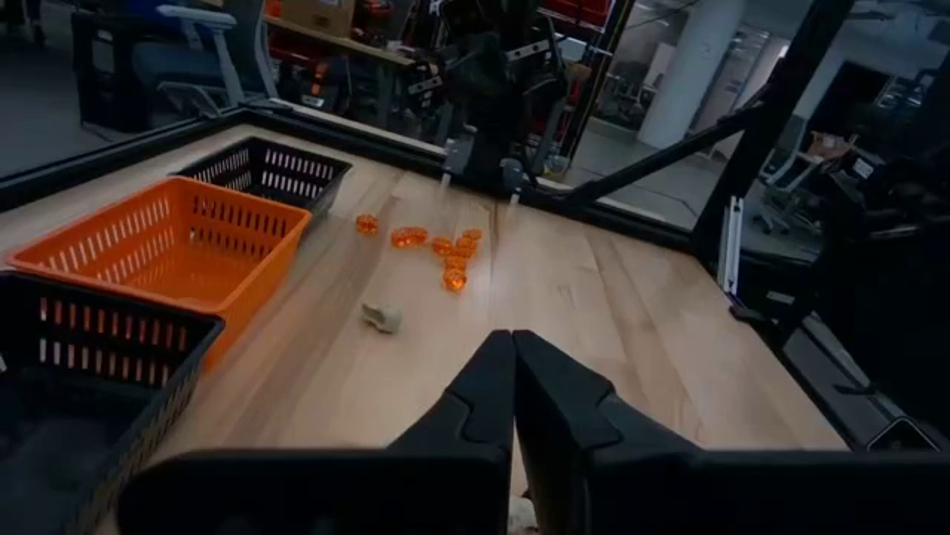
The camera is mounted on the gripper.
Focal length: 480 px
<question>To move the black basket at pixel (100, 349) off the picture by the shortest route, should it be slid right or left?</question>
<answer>Left</answer>
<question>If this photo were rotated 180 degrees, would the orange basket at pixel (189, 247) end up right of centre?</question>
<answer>Yes</answer>
